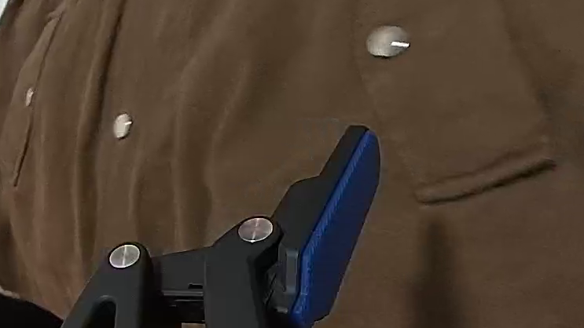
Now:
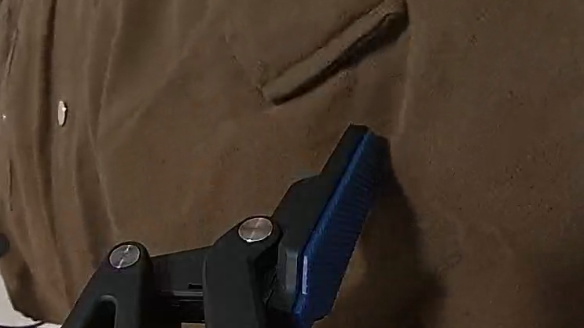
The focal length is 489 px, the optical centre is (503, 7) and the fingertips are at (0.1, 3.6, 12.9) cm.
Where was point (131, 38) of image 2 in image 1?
[252, 101]
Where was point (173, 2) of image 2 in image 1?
[301, 78]
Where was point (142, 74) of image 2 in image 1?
[258, 137]
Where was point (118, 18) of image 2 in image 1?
[240, 77]
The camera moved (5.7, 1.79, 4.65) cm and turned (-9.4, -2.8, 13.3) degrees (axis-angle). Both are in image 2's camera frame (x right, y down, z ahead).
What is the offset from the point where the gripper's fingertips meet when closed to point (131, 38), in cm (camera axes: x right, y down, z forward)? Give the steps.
Same point in image 1: (252, 101)
Lens distortion: too large to triangulate
Depth by eye ≈ 15.8 cm
Right of the camera ≈ -15.4 cm
Down from the camera ≈ 1.3 cm
From the fingertips = (right, down, depth) - fingertips = (-15.4, 1.3, 15.8) - (0.1, 3.6, 12.9) = (-15.5, -2.3, 2.9) cm
Between the fingers? no
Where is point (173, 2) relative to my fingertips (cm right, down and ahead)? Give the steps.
Same point in image 1: (301, 78)
Lens distortion: too large to triangulate
Depth by eye ≈ 15.6 cm
Right of the camera ≈ -12.7 cm
Down from the camera ≈ -0.2 cm
From the fingertips = (right, down, depth) - fingertips = (-12.7, -0.2, 15.6) - (0.1, 3.6, 12.9) = (-12.8, -3.8, 2.7) cm
Between the fingers? no
